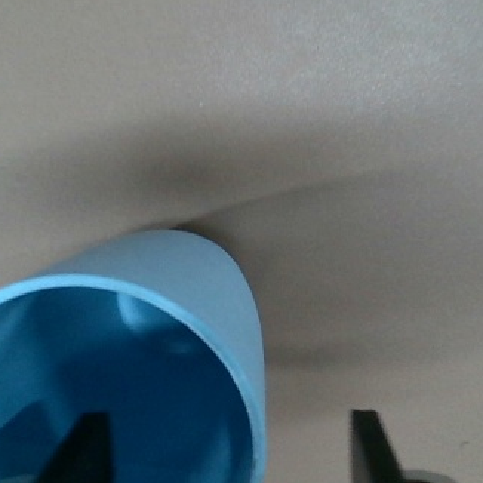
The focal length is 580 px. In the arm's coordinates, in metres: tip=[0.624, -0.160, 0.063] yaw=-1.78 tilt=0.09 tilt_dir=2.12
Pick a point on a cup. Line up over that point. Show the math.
Cup: at (178, 344)
Spot straight below the gripper: (229, 434)
Error right in the image ≈ -0.028 m
Error up in the image ≈ 0.001 m
Image right, in the arm's axes = (cos(yaw), sin(yaw)) = (cos(-1.78), sin(-1.78)) = (-0.208, -0.978)
Image up, in the arm's axes = (-sin(yaw), cos(yaw)) = (0.978, -0.208)
Move = error right · image right + error up · image up = -0.028 · (-0.208, -0.978) + 0.001 · (0.978, -0.208) = (0.007, 0.027) m
Goal = tip + move = (0.624, -0.160) + (0.007, 0.027) = (0.631, -0.133) m
Distance to move = √(0.007² + 0.027²) = 0.028 m
Already lined up (within 0.02 m)? 0.028 ≥ 0.02, so no
